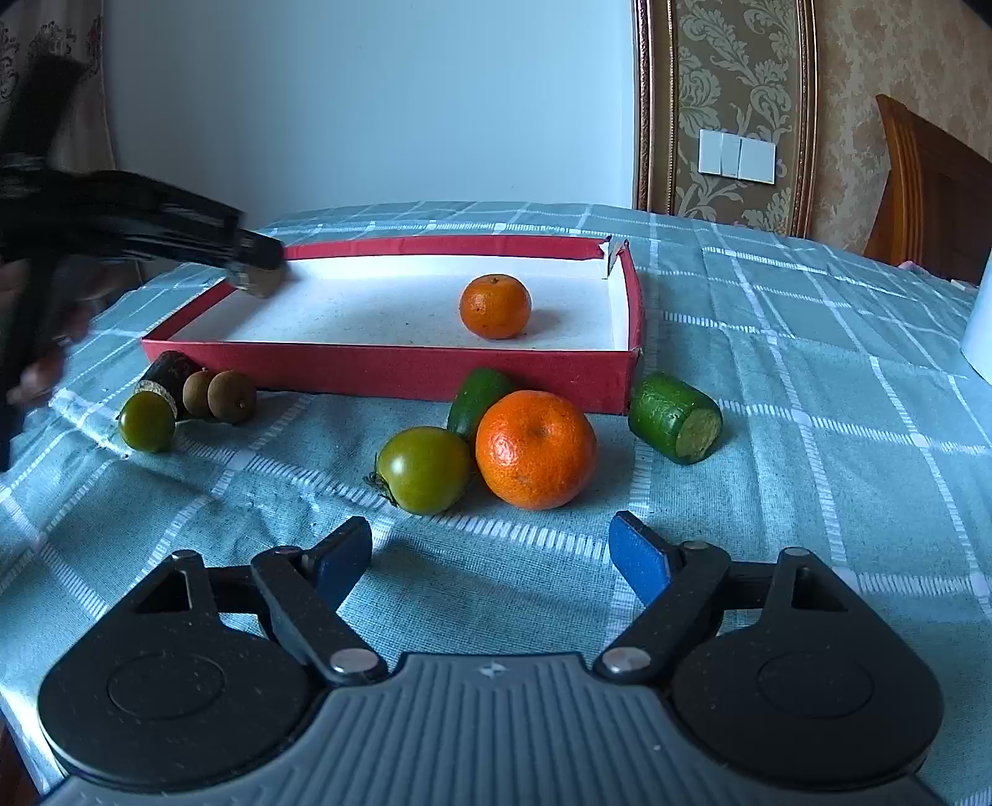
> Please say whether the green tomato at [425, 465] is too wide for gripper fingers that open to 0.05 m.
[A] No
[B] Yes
A
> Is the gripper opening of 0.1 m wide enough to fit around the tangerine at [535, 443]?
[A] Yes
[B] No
A
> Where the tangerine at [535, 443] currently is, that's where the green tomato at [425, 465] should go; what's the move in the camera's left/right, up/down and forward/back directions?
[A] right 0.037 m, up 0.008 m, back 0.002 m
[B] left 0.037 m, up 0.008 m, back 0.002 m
A
